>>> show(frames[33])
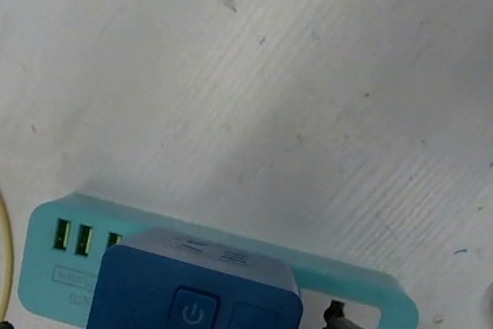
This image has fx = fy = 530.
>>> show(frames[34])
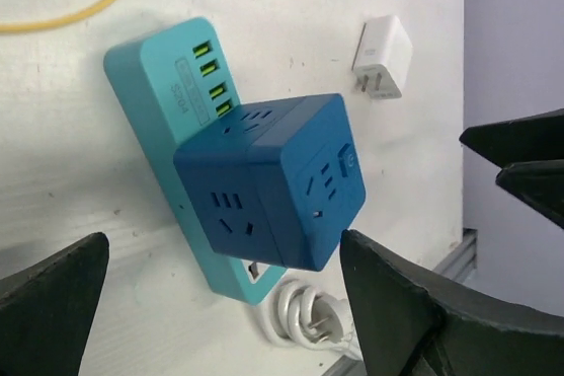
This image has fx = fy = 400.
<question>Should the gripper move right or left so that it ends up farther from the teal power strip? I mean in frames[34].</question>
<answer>Right</answer>
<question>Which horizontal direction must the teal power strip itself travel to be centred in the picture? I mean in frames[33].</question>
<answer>Right</answer>
